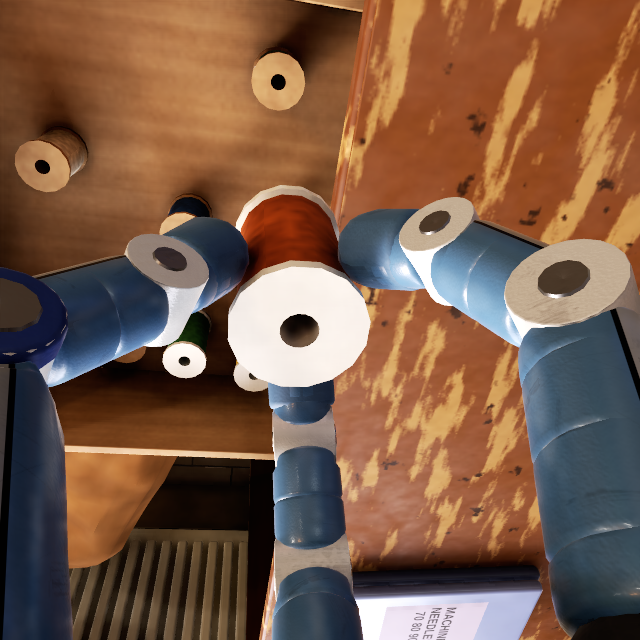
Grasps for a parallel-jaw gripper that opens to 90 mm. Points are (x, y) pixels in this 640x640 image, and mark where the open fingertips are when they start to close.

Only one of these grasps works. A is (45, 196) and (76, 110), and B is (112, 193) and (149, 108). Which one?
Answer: A

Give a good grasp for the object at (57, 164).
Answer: [[26, 118], [89, 187]]

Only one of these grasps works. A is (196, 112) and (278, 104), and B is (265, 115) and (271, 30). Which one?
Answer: B

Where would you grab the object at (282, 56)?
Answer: [[236, 83], [318, 67]]

